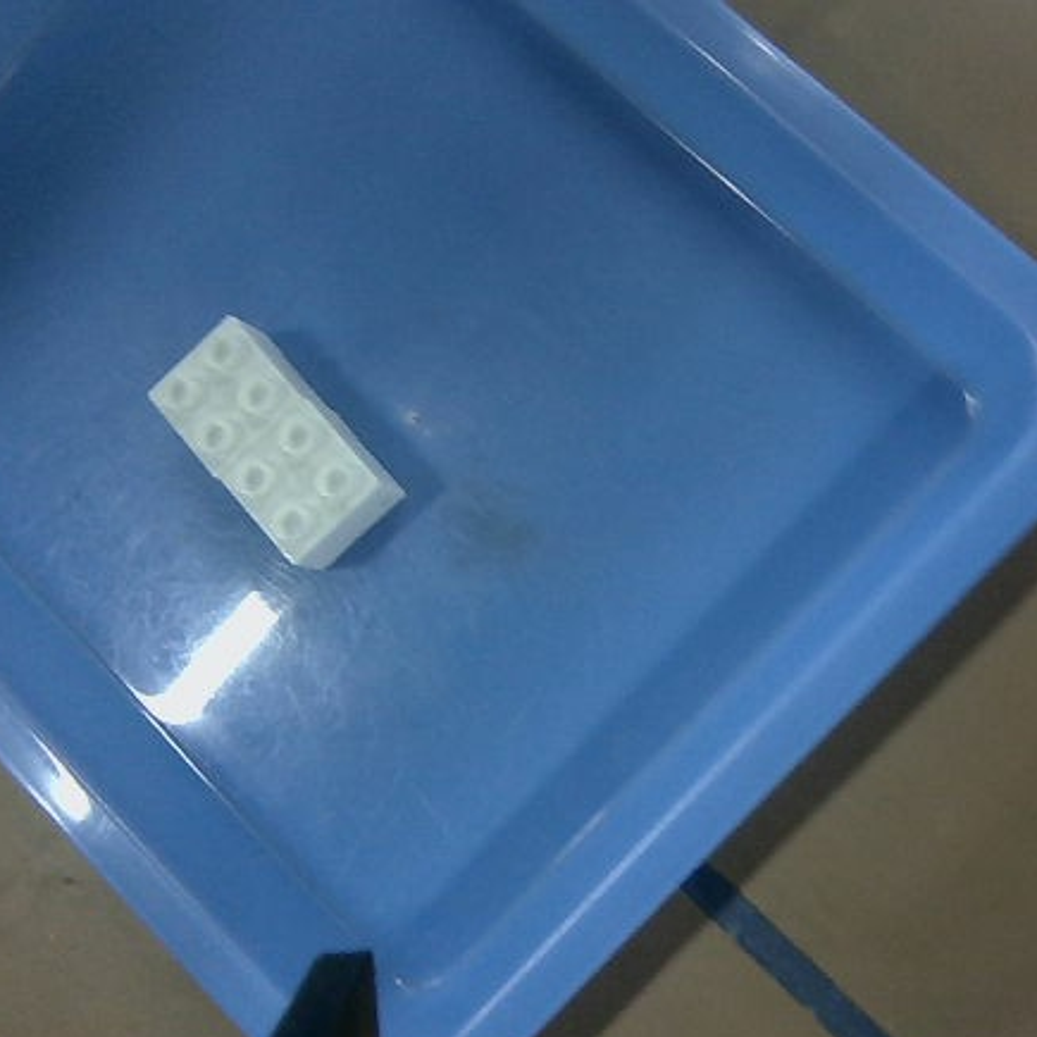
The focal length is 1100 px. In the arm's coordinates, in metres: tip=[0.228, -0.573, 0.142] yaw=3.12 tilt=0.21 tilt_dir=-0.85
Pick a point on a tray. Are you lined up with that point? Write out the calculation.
Tray: at (713, 399)
Where the gripper would land: (749, 822)
Error right in the picture: about -0.006 m
Error up in the picture: about 0.113 m
Picture right, in the arm's axes = (cos(yaw), sin(yaw)) = (cos(3.12), sin(3.12)) = (-1.000, 0.022)
Picture up, in the arm's axes = (-sin(yaw), cos(yaw)) = (-0.022, -1.000)
Move = error right * picture right + error up * picture up = -0.006 * (-1.000, 0.022) + 0.113 * (-0.022, -1.000) = (0.004, -0.113) m
Goal = tip + move = (0.228, -0.573) + (0.004, -0.113) = (0.232, -0.686) m
Length of the move = sqrt(0.004^2 + (-0.113)^2) = 0.113 m
Lined up (within 0.02 m)? 0.113 >= 0.02, so no
